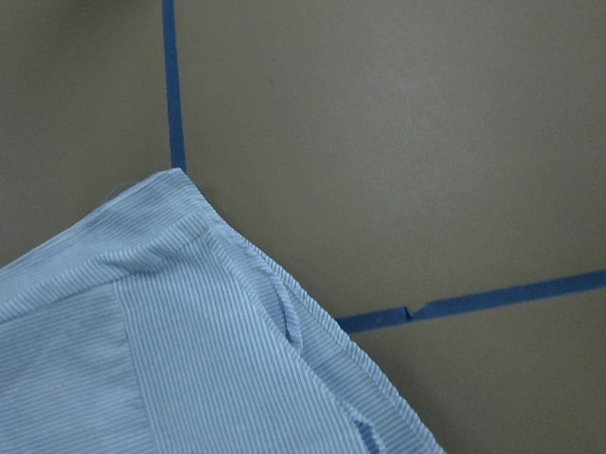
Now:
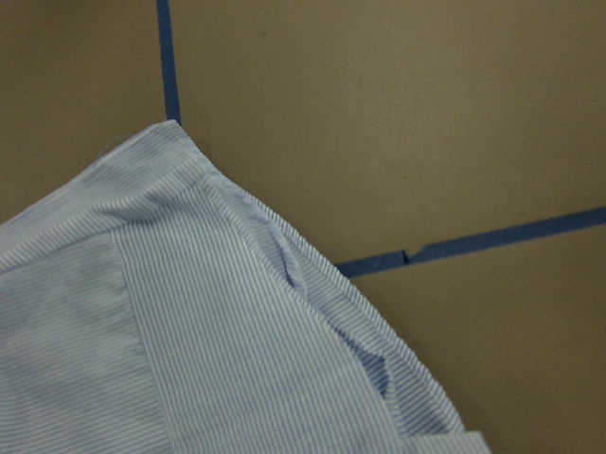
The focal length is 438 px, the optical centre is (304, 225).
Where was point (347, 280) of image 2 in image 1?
[348, 336]
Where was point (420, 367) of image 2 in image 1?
[424, 430]
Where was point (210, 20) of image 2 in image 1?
[218, 64]
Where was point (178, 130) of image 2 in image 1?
[183, 178]
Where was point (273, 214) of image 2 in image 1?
[275, 266]
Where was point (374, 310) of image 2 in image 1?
[376, 368]
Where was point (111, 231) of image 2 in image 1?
[113, 282]
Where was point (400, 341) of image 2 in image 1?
[402, 401]
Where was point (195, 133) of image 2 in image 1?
[200, 180]
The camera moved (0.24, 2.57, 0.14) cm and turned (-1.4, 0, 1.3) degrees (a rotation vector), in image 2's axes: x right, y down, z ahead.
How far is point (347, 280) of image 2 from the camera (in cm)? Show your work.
In image 1: (348, 336)
Lens distortion: small
Without the rotation = (348, 336) rotated by (1.4, 0, -1.3) degrees = (350, 324)
Parallax in y = 324 - 280 = 44 px
Pixels from centre = 324 - 225 = 99 px
Depth = (focal length * move down - pixels from centre * move ahead) / parallax = (438 * 2.57 - 99 * 0.14) / 44 = (1125.66 - 13.86) / 44 = 1111.8 / 44 = 25.3 cm
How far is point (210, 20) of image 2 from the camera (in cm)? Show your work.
In image 1: (218, 64)
Lens distortion: small
Without the rotation = (218, 64) rotated by (1.4, 0, -1.3) degrees = (213, 54)
Parallax in y = 54 - 20 = 34 px
Pixels from centre = 54 - 225 = -171 px
Depth = (focal length * move down - pixels from centre * move ahead) / parallax = (438 * 2.57 - (-171) * 0.14) / 34 = (1125.66 - (-23.94)) / 34 = 1149.6 / 34 = 33.8 cm
